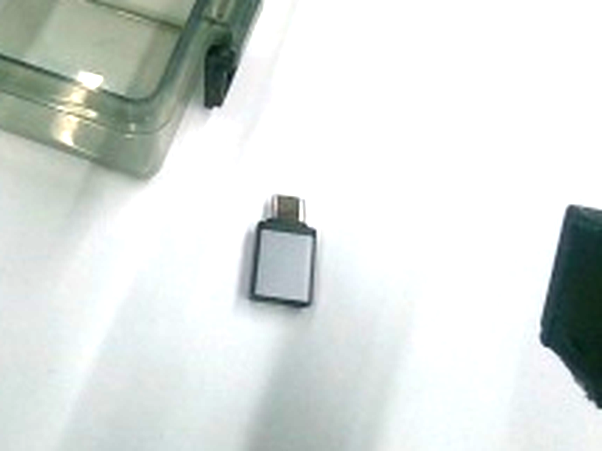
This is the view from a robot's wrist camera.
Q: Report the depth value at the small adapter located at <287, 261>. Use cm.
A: 14.7
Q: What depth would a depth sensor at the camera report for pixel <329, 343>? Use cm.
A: 15.1
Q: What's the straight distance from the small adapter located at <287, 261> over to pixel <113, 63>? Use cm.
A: 7.2
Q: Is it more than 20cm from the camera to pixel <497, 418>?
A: Nope.
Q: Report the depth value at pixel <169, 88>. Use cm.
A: 11.6
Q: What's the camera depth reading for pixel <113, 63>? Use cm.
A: 15.9
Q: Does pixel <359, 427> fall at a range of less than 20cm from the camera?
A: Yep.
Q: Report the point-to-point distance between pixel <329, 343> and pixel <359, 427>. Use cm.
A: 2.0
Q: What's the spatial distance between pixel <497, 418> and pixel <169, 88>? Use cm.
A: 10.7
